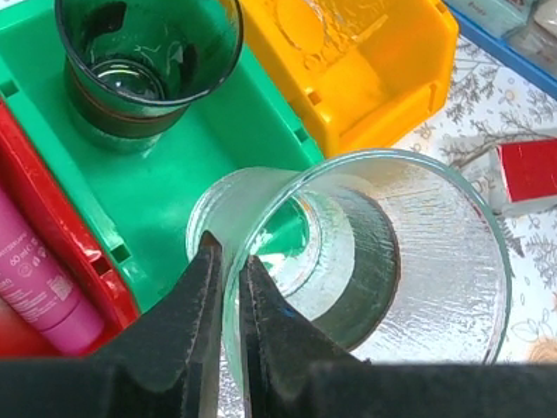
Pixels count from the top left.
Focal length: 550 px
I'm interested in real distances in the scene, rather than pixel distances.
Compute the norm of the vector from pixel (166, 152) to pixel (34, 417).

315 mm

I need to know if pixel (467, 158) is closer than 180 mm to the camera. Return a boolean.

false

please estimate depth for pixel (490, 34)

448 mm

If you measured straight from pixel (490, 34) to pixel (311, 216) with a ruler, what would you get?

319 mm

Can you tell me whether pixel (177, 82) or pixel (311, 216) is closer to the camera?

pixel (311, 216)

